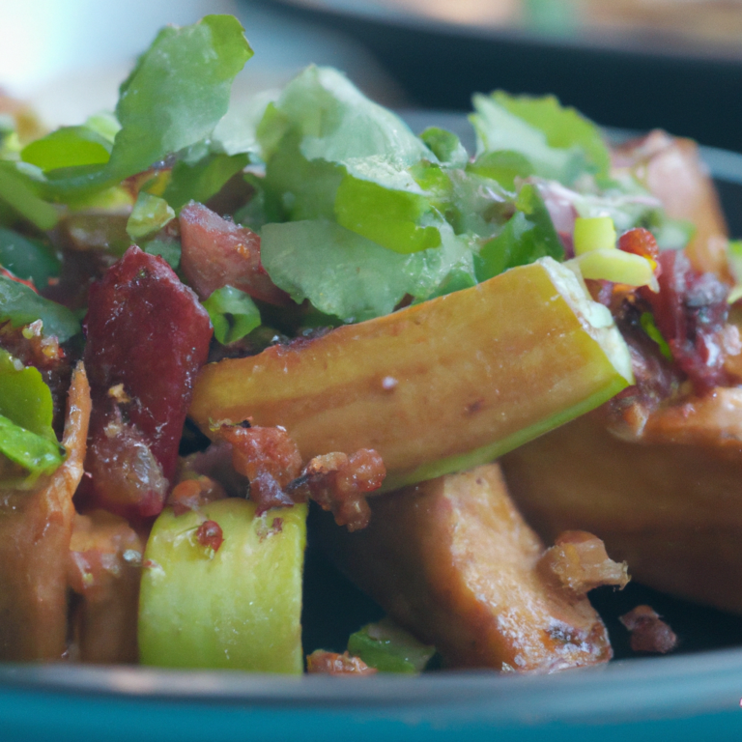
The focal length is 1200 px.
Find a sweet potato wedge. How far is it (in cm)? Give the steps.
Location: (434, 378)
Edges: (194, 416), (623, 347)
Apparent size = sqrt((623 - 194)^2 + (416 - 347)^2) = 435 px
True size: about 5.0 cm
Depth = focal length * true size / apparent size = 1200 * 5.0 / 435 = 13.8 cm
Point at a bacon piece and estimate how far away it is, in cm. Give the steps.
Location: (145, 366)
Edges: (135, 515), (147, 254)
Apparent size = sqrt((147 - 135)^2 + (515 - 254)^2) = 261 px
True size: about 3.0 cm
Depth = focal length * true size / apparent size = 1200 * 3.0 / 261 = 13.8 cm
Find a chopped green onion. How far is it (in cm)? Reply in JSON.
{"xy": [593, 234], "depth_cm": 14.9}
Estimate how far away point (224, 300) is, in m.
0.141
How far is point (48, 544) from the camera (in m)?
0.129
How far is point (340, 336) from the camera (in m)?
0.138
